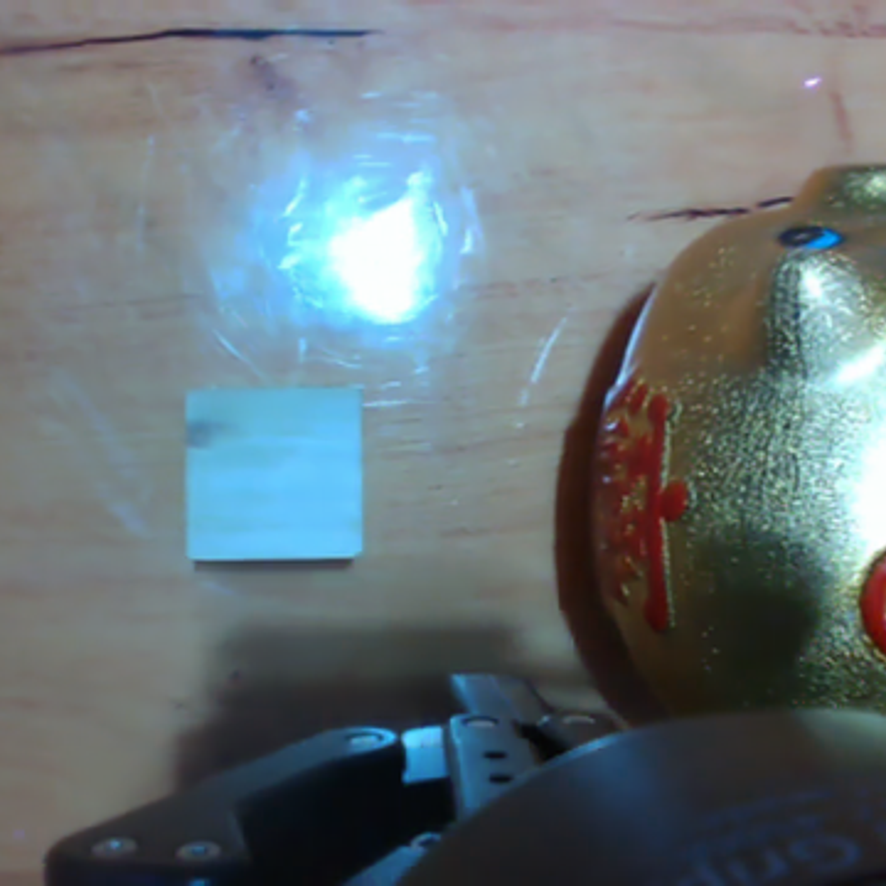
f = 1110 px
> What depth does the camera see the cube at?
313 mm
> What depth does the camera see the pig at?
245 mm
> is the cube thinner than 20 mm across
no
